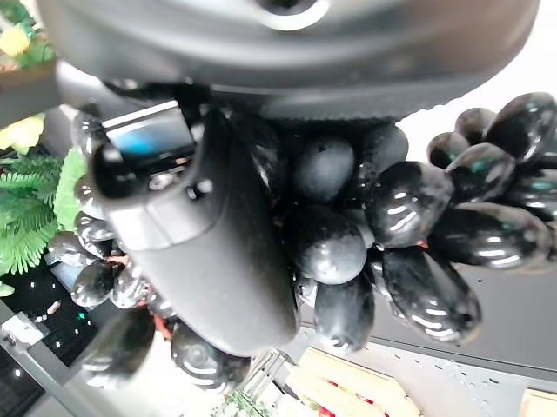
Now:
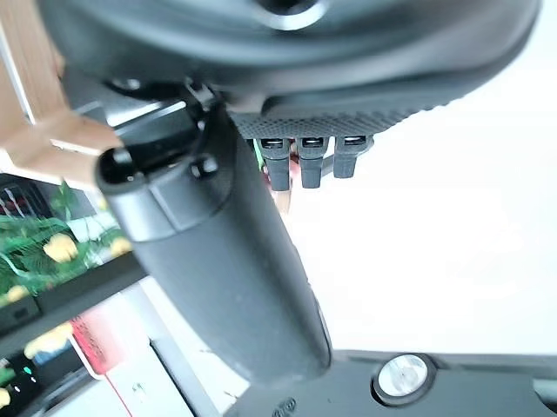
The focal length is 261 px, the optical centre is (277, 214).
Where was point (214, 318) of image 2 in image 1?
moved
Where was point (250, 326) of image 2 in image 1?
moved
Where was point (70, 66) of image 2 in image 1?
on the gripper
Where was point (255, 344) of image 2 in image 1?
moved
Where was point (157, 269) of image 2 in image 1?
on the gripper
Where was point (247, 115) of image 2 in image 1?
moved
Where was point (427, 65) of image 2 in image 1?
moved
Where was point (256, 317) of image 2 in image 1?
moved
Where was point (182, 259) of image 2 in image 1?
moved
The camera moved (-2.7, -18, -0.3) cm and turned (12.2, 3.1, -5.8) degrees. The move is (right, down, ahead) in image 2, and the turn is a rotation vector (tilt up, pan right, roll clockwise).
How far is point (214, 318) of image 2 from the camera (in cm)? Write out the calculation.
In image 1: it moved, so can't triangulate
Depth ≈ 7.4 cm
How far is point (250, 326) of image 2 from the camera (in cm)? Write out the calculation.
In image 1: it moved, so can't triangulate
Depth ≈ 7.9 cm
